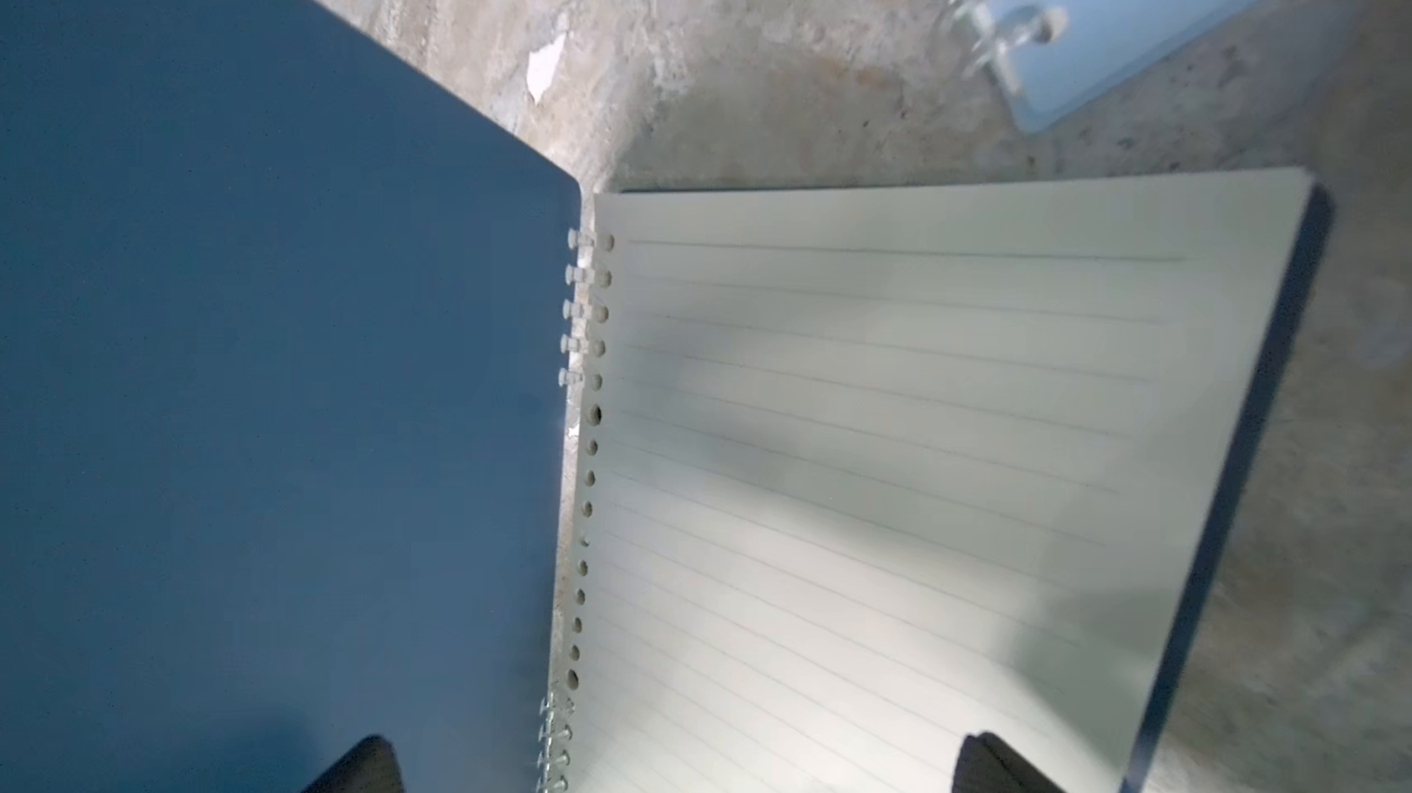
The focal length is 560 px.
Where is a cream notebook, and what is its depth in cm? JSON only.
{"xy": [916, 396], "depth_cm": 12.2}
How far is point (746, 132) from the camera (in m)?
0.14
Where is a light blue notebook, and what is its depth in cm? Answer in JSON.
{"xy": [1072, 21], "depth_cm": 10.1}
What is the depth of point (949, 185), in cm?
11.5
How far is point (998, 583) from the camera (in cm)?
11.5
